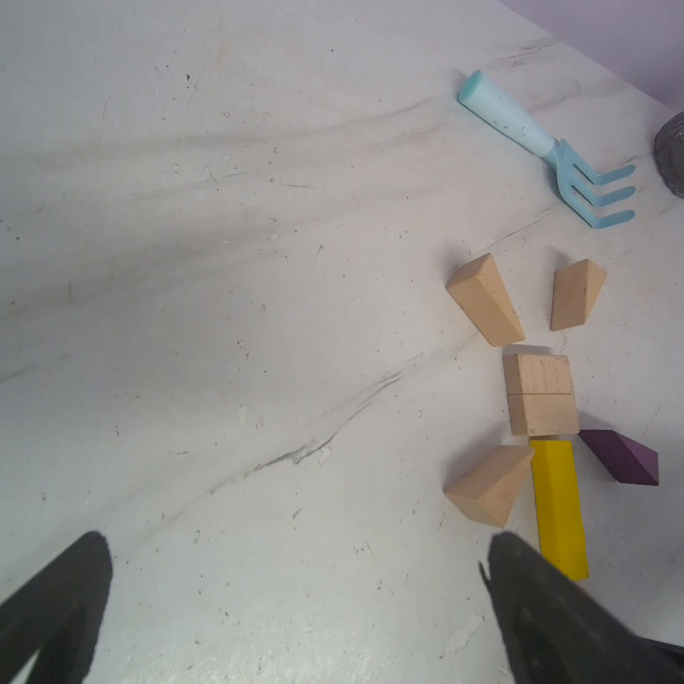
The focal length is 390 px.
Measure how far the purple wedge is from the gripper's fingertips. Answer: 34.3cm
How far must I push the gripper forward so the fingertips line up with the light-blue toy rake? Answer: 34.2cm
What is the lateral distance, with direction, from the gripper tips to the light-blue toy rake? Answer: Right 23.9cm
